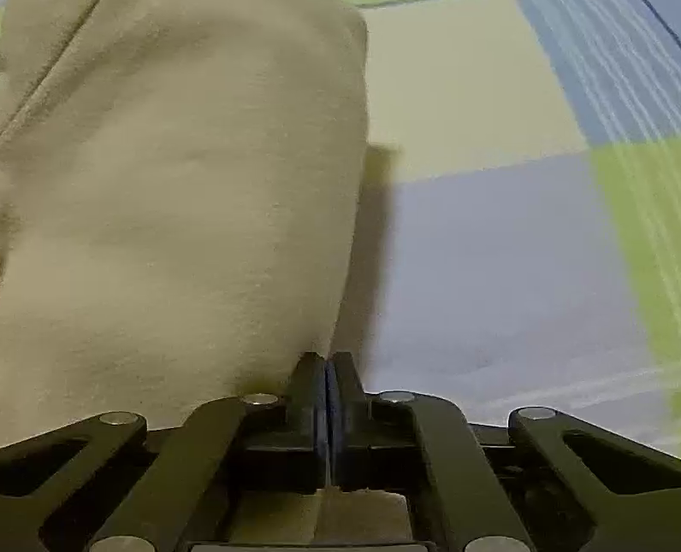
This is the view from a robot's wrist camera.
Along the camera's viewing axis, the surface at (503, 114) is 25.8 cm out.
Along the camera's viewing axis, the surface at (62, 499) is 6.5 cm out.
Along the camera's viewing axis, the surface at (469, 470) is 7.5 cm out.
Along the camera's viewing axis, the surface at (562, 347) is 18.2 cm out.
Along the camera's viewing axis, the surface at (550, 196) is 22.2 cm out.
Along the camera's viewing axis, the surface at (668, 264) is 19.0 cm out.
